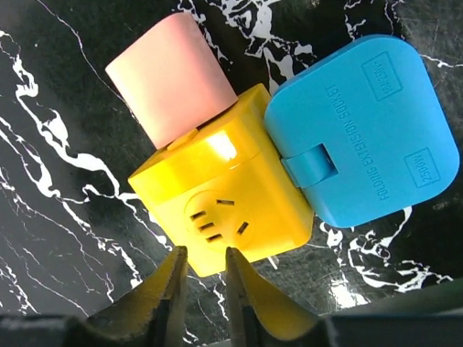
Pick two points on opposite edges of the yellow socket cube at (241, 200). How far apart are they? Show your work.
Real size ~ 6.2 cm
Opposite edges: (193, 130), (277, 253)
Apparent size = sqrt((277 - 193)**2 + (253 - 130)**2) = 149 px
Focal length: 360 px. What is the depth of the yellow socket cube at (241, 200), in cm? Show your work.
Depth = focal length * real size / apparent size = 360 * 6.2 / 149 = 15.0 cm
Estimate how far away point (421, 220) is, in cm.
18.6
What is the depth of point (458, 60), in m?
0.146
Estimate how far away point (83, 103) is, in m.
0.210
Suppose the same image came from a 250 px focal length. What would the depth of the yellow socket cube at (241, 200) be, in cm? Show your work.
Depth = focal length * real size / apparent size = 250 * 6.2 / 149 = 10.4 cm
